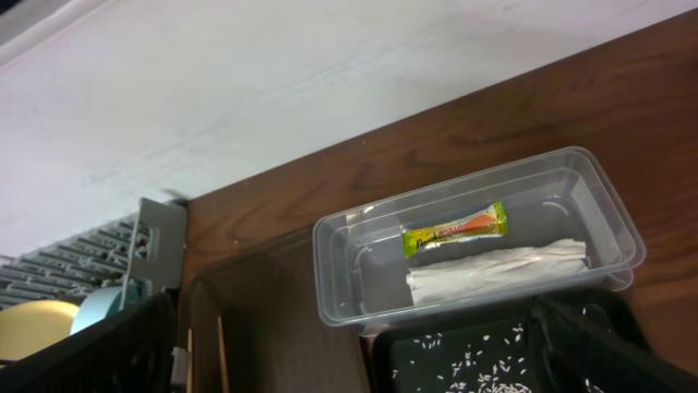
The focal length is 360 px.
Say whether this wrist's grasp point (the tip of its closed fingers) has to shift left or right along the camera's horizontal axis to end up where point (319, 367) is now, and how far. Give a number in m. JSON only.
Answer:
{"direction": "left", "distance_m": 0.036}

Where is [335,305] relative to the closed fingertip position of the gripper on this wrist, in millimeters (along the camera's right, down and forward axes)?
(-12, 94, 319)

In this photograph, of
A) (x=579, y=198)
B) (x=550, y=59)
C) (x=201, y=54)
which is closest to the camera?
(x=579, y=198)

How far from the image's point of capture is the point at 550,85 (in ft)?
1.697

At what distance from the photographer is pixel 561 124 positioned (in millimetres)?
486

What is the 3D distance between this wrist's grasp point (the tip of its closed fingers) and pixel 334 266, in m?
0.359

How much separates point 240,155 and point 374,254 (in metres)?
0.294

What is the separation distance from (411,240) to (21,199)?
700 mm

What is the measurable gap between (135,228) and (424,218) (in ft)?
1.544

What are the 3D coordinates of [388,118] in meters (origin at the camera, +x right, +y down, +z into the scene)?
(0.071, -0.127, 0.589)

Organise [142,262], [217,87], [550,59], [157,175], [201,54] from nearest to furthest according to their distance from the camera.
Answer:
[201,54] → [217,87] → [550,59] → [142,262] → [157,175]

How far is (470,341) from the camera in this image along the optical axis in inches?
16.29

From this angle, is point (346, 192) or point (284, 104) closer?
point (284, 104)

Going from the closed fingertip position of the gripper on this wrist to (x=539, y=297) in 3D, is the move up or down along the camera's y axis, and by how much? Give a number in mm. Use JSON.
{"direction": "down", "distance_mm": 80}

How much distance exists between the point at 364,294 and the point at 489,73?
37.6 centimetres

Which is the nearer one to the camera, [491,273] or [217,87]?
[491,273]

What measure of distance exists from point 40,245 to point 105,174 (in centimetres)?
33.9

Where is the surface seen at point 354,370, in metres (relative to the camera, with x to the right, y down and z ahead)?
(0.012, 0.225, 0.452)

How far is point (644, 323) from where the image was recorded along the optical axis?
36.2 cm

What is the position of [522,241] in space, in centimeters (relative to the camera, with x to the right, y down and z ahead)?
(21.7, 5.7, 43.2)

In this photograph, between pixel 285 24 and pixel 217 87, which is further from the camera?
pixel 217 87

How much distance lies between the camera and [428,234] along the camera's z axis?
18.14 inches

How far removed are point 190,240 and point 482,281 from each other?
520 mm

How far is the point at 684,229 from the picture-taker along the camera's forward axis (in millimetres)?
383

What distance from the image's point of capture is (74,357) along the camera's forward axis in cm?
6.5

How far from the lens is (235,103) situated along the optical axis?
1.701ft

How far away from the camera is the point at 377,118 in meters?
0.586
